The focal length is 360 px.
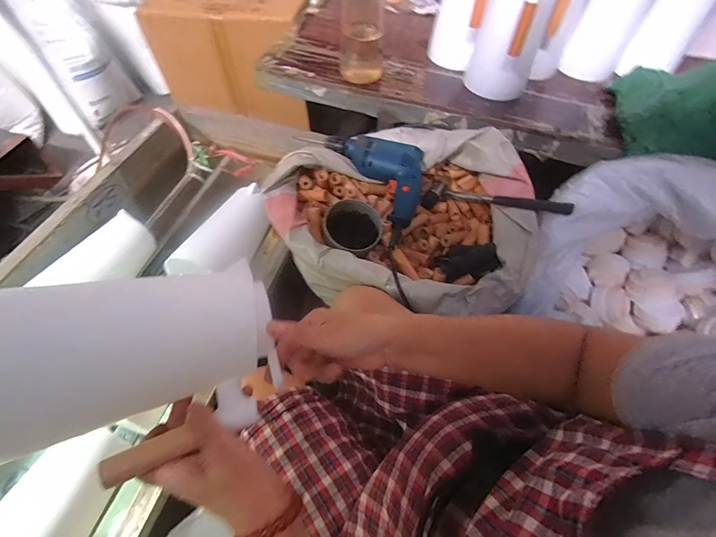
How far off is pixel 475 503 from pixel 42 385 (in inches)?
14.81

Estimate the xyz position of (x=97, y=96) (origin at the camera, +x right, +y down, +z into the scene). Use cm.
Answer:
(-107.3, -70.8, 148.1)

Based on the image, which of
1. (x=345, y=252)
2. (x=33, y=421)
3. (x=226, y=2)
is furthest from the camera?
(x=226, y=2)

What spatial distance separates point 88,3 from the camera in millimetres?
1463

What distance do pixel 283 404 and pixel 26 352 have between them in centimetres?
27.0

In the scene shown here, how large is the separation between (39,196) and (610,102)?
5.789ft

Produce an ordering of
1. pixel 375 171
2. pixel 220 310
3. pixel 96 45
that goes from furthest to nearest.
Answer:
pixel 96 45, pixel 375 171, pixel 220 310

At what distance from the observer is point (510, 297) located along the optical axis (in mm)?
565

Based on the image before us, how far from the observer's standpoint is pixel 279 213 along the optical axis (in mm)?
619

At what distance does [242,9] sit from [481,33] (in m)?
0.65

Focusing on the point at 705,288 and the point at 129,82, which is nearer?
the point at 705,288

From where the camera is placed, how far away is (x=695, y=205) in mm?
566

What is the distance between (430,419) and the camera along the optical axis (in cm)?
43.1

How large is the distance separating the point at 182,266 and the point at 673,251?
949 millimetres

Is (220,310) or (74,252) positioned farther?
(74,252)

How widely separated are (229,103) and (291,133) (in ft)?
1.22

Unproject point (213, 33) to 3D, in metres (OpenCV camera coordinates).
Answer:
(-0.384, -0.624, 0.954)

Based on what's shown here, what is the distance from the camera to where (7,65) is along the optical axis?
1400 millimetres

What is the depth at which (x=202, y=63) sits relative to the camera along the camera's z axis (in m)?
1.01

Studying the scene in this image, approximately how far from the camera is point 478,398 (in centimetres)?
43.1

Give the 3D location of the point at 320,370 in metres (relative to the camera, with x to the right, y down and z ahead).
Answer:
(-0.035, 0.096, 0.335)

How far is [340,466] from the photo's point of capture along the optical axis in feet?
1.40
